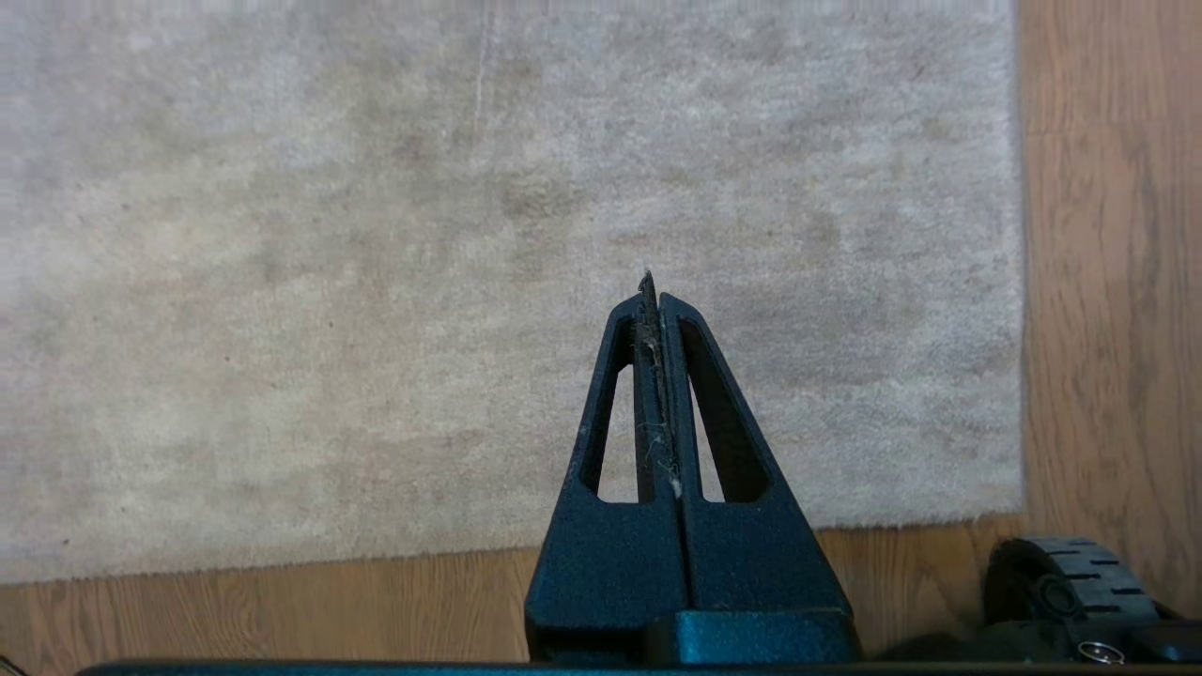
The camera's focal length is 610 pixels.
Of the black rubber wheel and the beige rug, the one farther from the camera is the beige rug.
